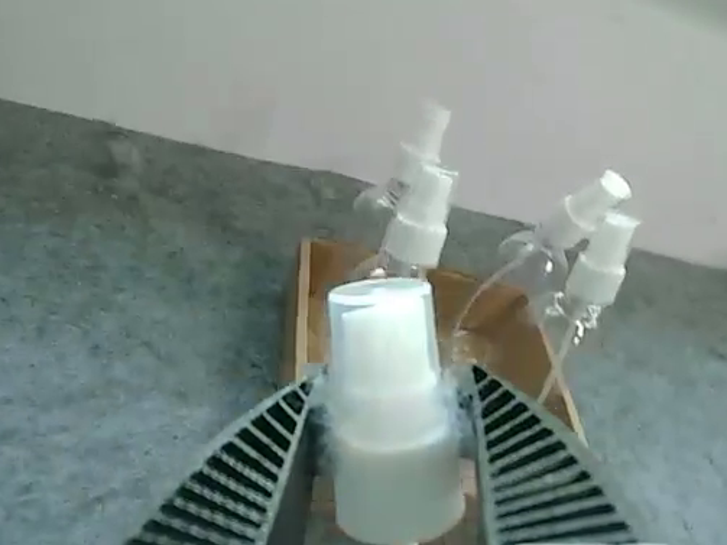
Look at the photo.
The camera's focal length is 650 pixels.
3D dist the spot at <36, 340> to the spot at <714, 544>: 44.5 cm.
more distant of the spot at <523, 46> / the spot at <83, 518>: The spot at <523, 46>.
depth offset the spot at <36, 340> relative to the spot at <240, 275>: -10.2 cm.
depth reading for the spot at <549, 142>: 60.2 cm.
